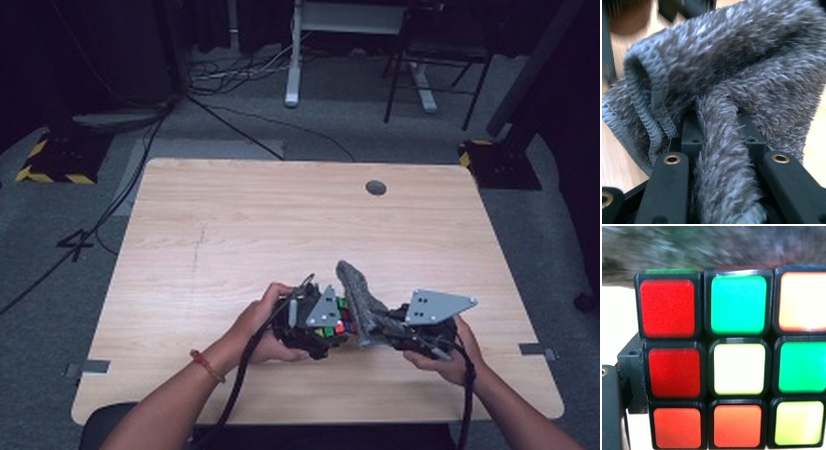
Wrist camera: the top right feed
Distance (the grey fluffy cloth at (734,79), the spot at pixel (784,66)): 2 centimetres
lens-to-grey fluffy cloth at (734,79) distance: 9 centimetres
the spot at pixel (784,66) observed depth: 9 centimetres
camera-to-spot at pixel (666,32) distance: 7 centimetres
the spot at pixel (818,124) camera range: 26 centimetres
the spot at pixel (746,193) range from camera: 6 centimetres
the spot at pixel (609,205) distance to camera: 5 centimetres
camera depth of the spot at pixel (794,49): 9 centimetres
